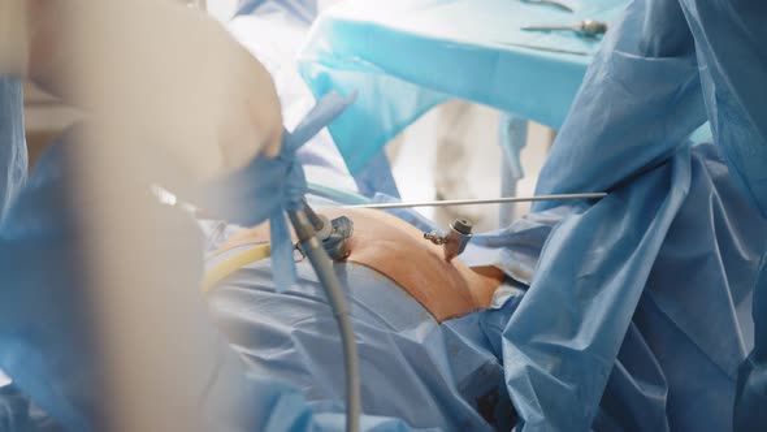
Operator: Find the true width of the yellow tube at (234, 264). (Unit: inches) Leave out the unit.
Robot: 0.6
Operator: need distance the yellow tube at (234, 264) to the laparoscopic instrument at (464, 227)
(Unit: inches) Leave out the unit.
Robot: 11.0
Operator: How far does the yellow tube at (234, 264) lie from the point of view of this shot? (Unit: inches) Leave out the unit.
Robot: 41.5
